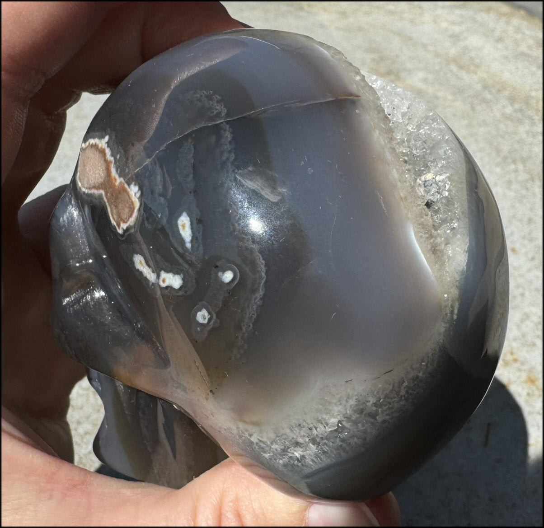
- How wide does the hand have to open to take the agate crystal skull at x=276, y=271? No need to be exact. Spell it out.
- Seventy-six millimetres.
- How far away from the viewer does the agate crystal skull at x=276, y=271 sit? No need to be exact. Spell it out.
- One hundred forty-seven millimetres.
